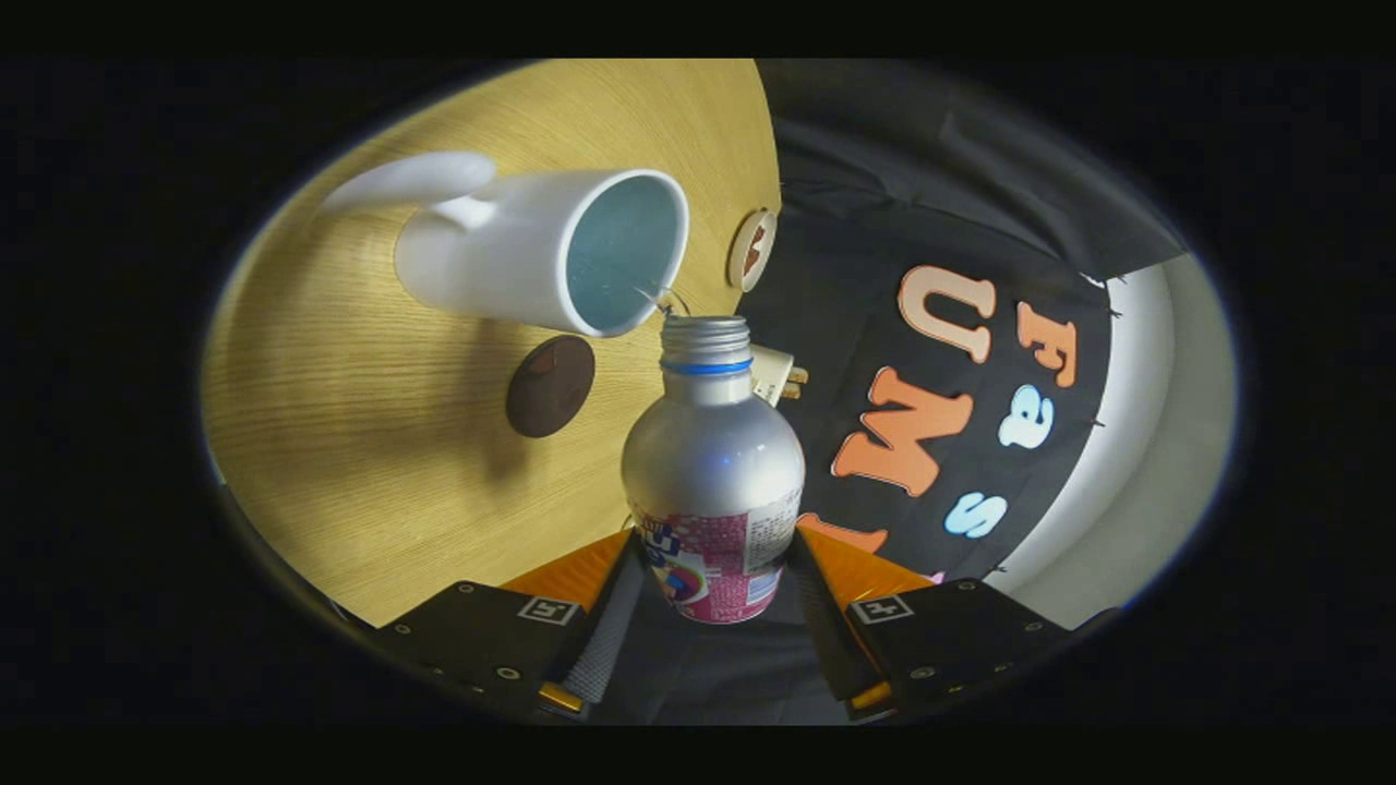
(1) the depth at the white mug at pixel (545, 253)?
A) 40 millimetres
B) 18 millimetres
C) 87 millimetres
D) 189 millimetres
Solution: C) 87 millimetres
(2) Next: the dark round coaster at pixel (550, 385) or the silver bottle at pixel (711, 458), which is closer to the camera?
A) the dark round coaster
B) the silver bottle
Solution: B) the silver bottle
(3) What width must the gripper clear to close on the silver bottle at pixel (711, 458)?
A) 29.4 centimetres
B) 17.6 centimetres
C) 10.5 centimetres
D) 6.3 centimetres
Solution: D) 6.3 centimetres
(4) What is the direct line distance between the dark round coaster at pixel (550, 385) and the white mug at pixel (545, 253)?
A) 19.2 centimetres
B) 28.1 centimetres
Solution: A) 19.2 centimetres
